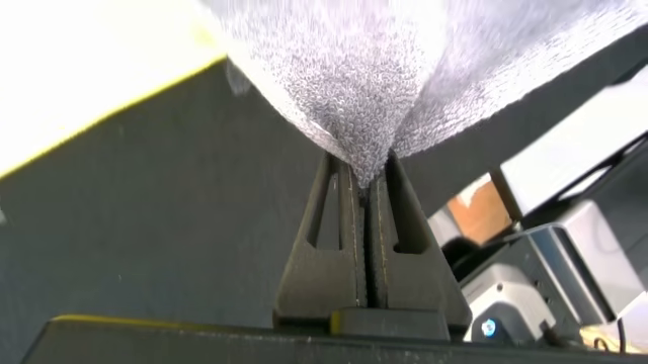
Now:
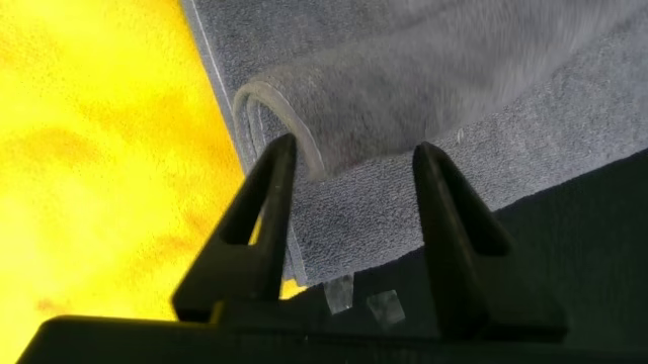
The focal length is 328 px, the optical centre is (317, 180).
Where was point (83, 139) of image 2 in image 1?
out of view
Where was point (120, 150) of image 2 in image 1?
out of view
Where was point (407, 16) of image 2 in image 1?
out of view
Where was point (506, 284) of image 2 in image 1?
on the gripper
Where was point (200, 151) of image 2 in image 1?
out of view
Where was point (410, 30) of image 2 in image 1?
out of view
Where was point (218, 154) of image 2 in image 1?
out of view
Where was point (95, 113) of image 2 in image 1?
out of view
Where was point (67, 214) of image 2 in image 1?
out of view
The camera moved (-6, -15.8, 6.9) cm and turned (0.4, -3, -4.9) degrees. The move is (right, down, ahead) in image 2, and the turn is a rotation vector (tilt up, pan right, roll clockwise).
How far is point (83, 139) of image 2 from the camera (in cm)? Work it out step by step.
Same point in image 1: out of view, so can't triangulate
Estimated depth ≈ 15.4 cm
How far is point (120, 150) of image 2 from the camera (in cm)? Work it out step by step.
Same point in image 1: out of view, so can't triangulate
Estimated depth ≈ 15.8 cm
